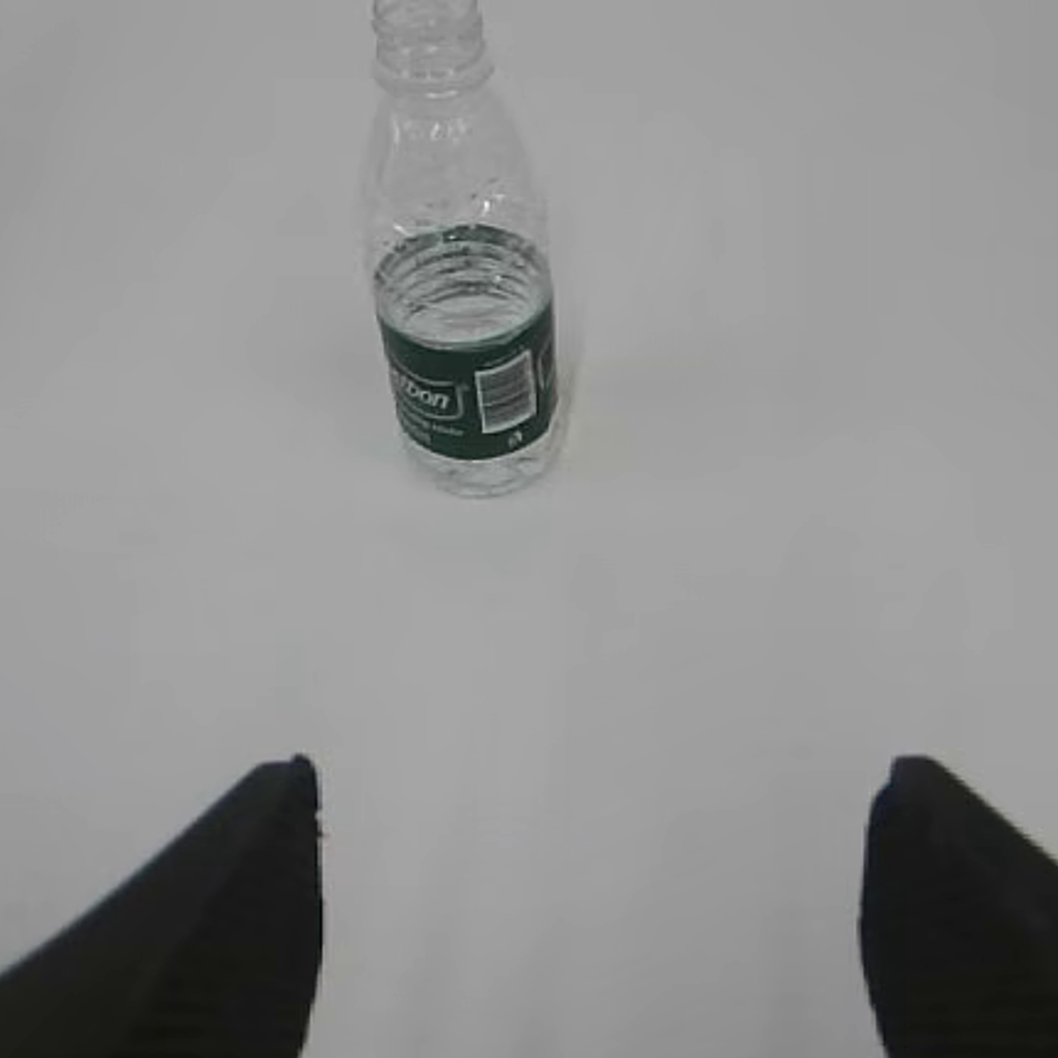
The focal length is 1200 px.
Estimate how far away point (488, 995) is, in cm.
32.8
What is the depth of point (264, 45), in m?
0.621
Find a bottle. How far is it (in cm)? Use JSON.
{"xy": [451, 198], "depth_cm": 35.6}
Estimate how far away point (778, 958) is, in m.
0.332
